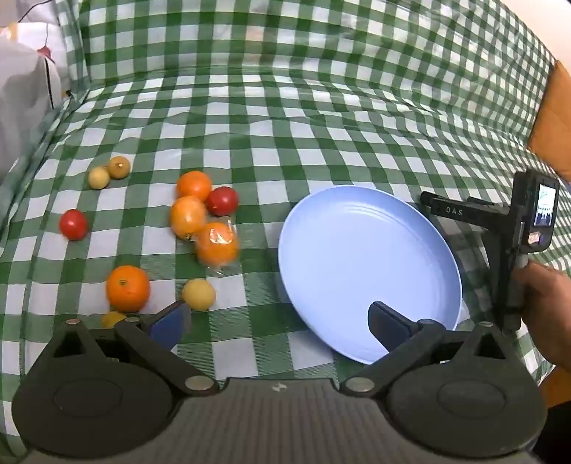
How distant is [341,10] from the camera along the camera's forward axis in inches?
15.73

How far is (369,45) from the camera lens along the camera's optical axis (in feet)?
1.501

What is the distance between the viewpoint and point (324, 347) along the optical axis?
208 mm

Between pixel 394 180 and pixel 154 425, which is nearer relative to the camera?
pixel 154 425

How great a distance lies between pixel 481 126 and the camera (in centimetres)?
57.2

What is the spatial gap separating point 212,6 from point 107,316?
0.498m

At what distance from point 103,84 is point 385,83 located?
597 mm

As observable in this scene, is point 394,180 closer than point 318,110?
Yes

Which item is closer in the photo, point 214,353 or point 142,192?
point 214,353

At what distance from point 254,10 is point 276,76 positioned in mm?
145

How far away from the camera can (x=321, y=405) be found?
0.169 ft

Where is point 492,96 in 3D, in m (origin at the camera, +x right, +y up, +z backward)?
(0.612, 0.401, -0.556)

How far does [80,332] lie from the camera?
0.069 meters

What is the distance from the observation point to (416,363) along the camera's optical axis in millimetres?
67

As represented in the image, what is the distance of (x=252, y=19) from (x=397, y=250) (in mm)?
460

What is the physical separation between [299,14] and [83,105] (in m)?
0.426

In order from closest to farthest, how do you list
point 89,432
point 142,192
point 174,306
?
point 89,432, point 174,306, point 142,192

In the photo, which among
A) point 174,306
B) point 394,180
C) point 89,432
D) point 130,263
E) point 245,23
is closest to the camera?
point 89,432

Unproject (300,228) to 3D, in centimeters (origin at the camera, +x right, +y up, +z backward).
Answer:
(1.4, 0.3, -25.5)

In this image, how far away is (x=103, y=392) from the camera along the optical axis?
0.149 feet

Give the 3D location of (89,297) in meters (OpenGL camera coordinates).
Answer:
(-0.169, -0.055, -0.188)

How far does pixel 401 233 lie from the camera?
295 millimetres

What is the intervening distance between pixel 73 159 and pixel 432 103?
0.746 meters
